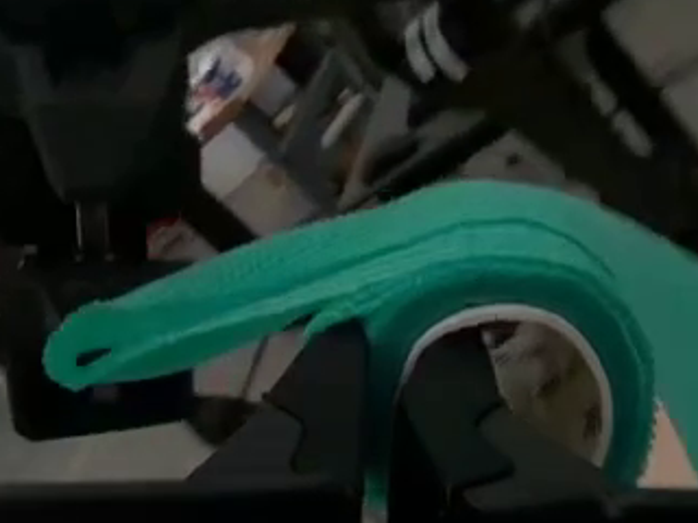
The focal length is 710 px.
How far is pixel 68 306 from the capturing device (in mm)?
193

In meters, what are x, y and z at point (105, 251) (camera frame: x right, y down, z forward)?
(-0.078, -0.003, 0.220)

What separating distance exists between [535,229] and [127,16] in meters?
0.138

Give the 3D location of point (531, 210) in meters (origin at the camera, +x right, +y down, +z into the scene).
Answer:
(0.027, -0.008, 0.110)

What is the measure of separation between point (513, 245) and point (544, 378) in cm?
1.9

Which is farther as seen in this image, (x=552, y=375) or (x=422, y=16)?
(x=422, y=16)

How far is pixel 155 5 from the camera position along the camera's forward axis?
0.627 ft

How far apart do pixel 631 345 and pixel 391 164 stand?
1095mm

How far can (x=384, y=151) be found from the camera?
1.249 meters

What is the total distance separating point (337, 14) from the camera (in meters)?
0.421

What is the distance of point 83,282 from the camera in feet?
0.644

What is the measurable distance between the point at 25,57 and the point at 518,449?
167 mm

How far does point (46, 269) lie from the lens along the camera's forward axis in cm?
20.7

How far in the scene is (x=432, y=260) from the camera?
0.324 feet

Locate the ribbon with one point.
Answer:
(86, 356)

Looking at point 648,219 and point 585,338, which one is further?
point 648,219

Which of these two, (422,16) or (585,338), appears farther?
(422,16)

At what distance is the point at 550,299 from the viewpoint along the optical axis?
0.096m
